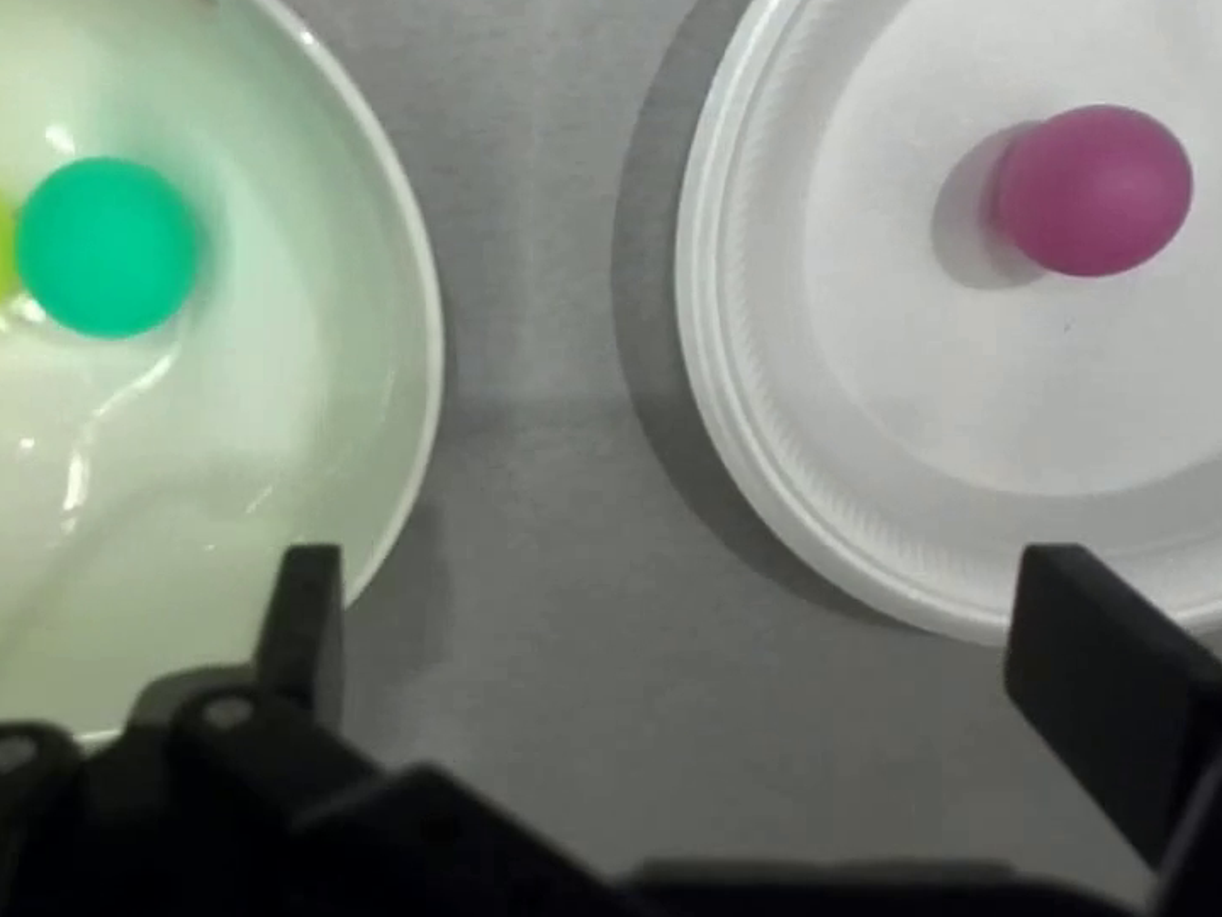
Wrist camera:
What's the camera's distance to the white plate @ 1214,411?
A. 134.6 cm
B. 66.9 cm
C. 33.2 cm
C. 33.2 cm
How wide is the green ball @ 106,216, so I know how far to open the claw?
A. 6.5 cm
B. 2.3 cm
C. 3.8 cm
C. 3.8 cm
